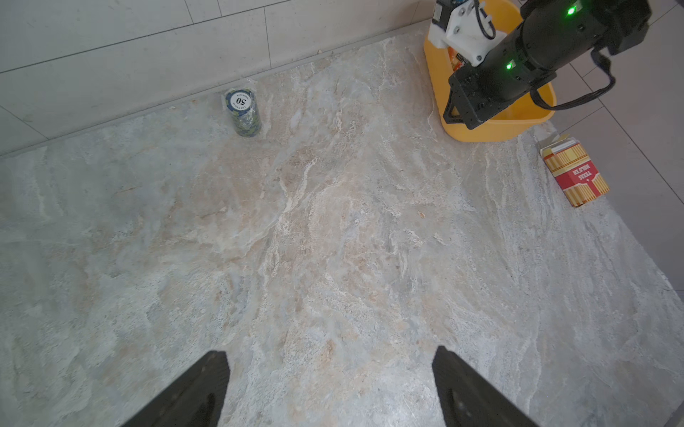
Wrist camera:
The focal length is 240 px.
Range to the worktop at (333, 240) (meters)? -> Depth: 0.32 m.
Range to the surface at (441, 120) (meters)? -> Depth: 0.39 m.
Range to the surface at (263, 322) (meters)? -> Depth: 0.28 m.
